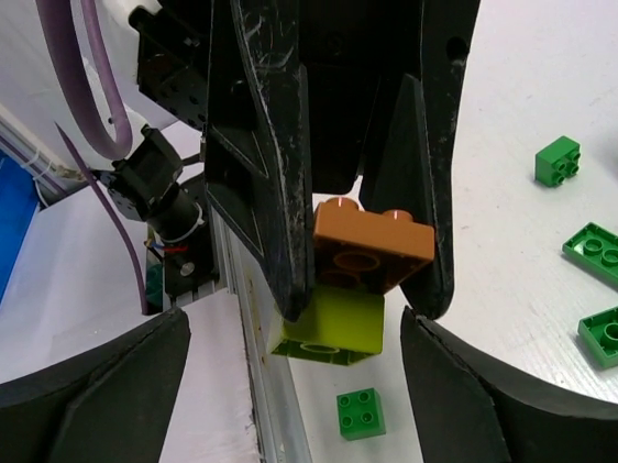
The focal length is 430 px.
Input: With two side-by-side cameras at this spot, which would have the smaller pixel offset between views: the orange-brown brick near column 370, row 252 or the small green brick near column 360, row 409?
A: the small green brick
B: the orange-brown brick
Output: A: the small green brick
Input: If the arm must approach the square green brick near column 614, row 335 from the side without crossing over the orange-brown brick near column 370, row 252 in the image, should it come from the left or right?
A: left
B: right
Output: B: right
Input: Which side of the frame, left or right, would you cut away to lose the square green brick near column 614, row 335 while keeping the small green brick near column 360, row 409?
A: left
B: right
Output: B: right
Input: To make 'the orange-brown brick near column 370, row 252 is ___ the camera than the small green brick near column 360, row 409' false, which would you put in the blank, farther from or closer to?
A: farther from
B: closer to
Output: A: farther from
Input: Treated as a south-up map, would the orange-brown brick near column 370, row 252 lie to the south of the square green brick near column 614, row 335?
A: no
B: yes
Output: B: yes
